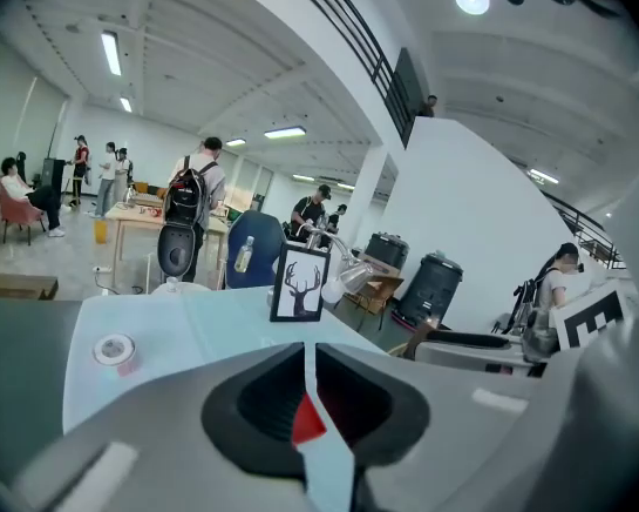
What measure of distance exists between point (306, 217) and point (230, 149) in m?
3.594

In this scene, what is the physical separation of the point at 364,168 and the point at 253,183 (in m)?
3.275

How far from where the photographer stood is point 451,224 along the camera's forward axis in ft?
8.040

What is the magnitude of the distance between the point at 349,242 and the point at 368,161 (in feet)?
4.058

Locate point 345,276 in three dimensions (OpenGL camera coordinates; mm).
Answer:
(52, -42, -355)

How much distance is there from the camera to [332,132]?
2833mm

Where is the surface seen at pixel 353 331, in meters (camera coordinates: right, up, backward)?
(0.102, -0.225, -0.501)

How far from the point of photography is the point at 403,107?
2567mm

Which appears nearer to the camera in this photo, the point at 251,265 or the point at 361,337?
the point at 361,337

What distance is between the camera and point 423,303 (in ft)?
7.093

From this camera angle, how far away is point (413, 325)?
2.210 m

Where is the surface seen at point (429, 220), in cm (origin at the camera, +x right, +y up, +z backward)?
(180.3, 58.1, -263.7)

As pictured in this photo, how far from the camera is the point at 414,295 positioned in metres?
2.233

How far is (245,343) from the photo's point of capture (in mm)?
322

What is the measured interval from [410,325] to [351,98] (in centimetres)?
286.8

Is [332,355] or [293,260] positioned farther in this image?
[293,260]

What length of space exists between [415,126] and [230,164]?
4.547 m

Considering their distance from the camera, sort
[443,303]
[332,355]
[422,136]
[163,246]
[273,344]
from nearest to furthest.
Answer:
1. [332,355]
2. [273,344]
3. [163,246]
4. [443,303]
5. [422,136]

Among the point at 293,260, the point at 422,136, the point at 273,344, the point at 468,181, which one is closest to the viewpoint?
the point at 273,344

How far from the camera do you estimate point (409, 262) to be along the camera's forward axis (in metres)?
2.777

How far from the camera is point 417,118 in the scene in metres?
2.673

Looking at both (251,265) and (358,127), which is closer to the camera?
(251,265)

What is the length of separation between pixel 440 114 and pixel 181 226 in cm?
580.7
